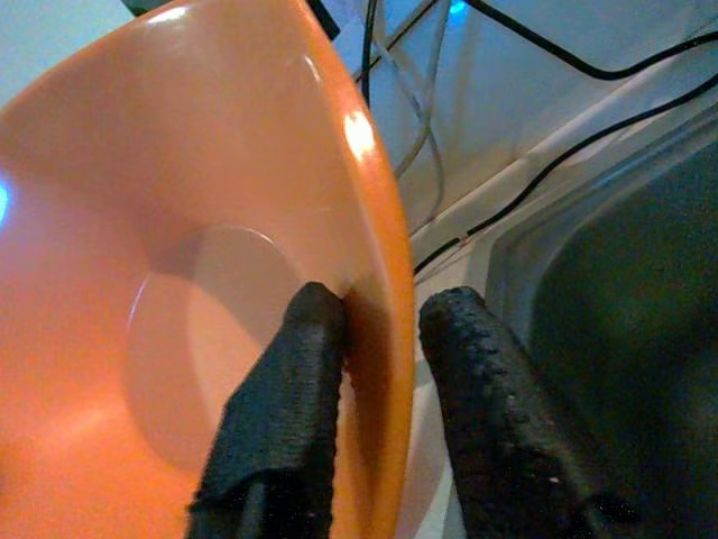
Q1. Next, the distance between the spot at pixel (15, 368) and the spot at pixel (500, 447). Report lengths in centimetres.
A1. 19.7 cm

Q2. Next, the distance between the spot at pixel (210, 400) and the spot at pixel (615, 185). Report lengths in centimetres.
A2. 31.1 cm

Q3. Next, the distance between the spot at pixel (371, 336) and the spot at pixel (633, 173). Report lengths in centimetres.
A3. 31.4 cm

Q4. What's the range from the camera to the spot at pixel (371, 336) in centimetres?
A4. 9.0 cm

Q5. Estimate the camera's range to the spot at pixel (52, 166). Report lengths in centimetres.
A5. 17.4 cm

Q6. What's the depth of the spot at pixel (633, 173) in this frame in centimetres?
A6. 32.2 cm

